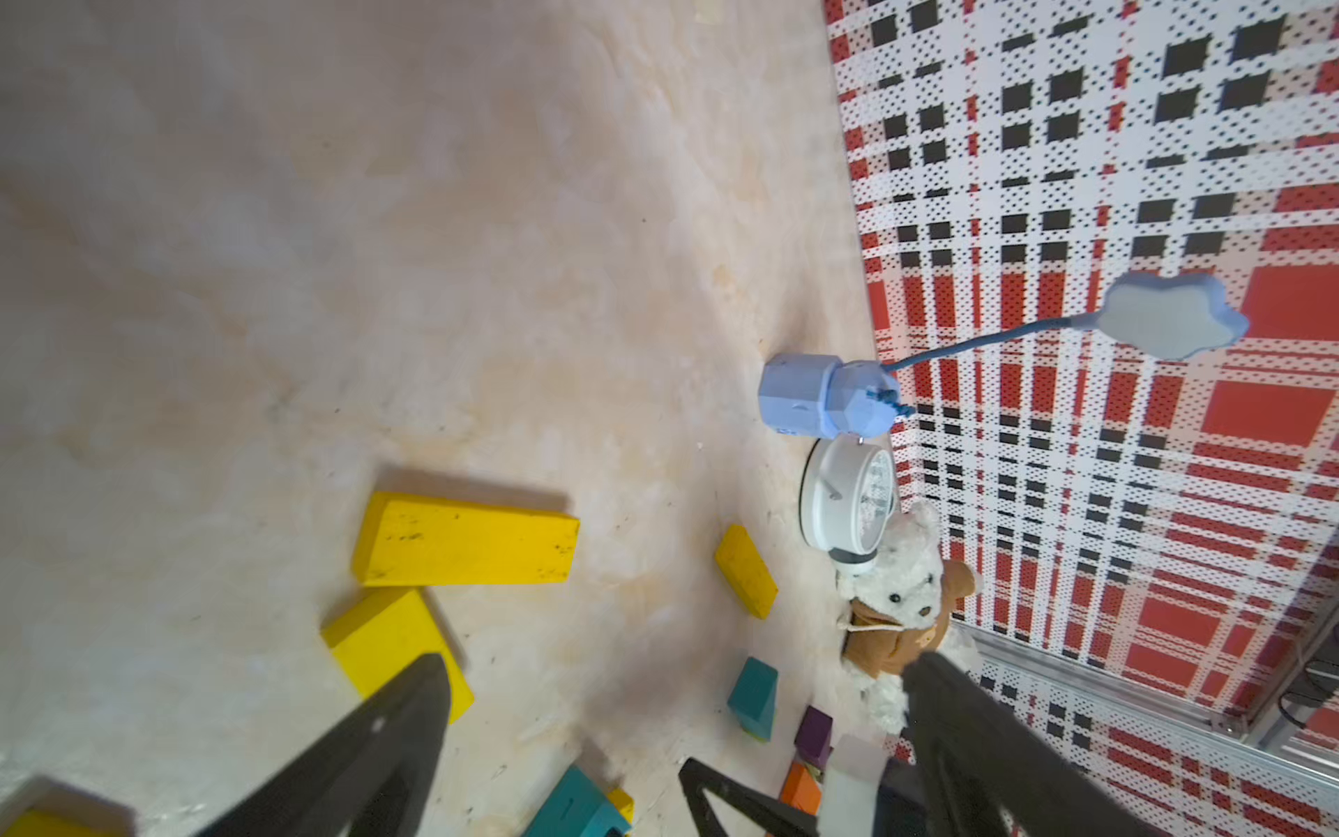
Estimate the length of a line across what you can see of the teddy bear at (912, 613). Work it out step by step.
Real size ~ 19.6 cm
Opposite edges: (842, 655), (975, 576)
Apparent size = sqrt((975 - 842)**2 + (655 - 576)**2) = 155 px
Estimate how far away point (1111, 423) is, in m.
0.537
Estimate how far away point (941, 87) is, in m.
0.428
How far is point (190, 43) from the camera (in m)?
0.129
